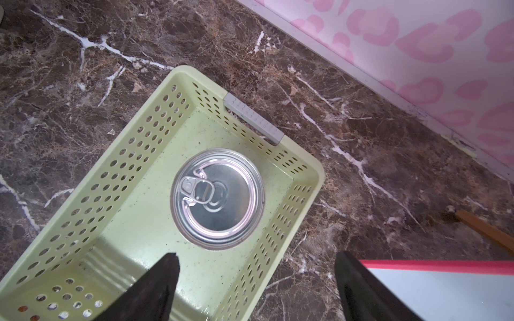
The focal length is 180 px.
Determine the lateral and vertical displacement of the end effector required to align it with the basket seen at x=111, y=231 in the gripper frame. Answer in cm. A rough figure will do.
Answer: 21 to the left and 11 down
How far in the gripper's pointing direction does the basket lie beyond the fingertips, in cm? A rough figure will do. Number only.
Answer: 12
